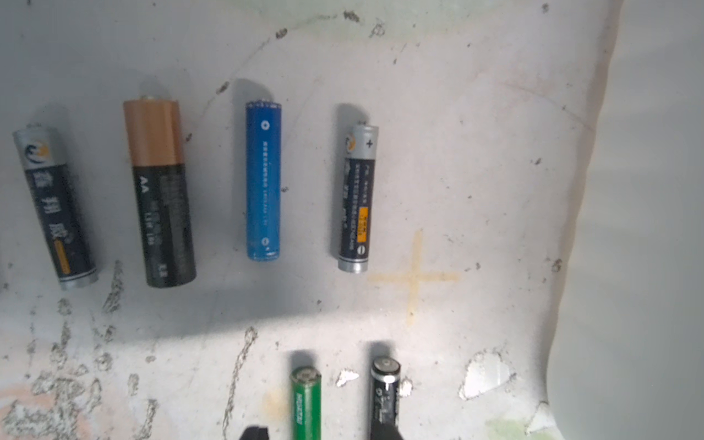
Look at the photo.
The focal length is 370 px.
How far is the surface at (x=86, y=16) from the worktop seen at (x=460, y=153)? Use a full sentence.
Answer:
The straight-line distance between the surface at (x=86, y=16) and the worktop seen at (x=460, y=153) is 11.5 cm.
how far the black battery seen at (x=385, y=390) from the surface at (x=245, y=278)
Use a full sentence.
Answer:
The segment joining the black battery seen at (x=385, y=390) and the surface at (x=245, y=278) has a length of 5.9 cm.
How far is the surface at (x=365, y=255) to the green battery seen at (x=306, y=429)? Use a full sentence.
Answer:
The 3D distance between the surface at (x=365, y=255) and the green battery seen at (x=306, y=429) comes to 6.0 cm.
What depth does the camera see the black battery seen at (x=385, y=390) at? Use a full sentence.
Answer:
The camera's distance to the black battery seen at (x=385, y=390) comes out to 12.8 cm.
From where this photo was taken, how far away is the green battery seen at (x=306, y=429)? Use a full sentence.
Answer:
The distance from the camera to the green battery seen at (x=306, y=429) is 12.6 cm.
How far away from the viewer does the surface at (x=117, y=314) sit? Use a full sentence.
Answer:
The surface at (x=117, y=314) lies at roughly 11.2 cm from the camera.
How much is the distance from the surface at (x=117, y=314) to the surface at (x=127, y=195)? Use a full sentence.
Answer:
The segment joining the surface at (x=117, y=314) and the surface at (x=127, y=195) has a length of 3.6 cm.
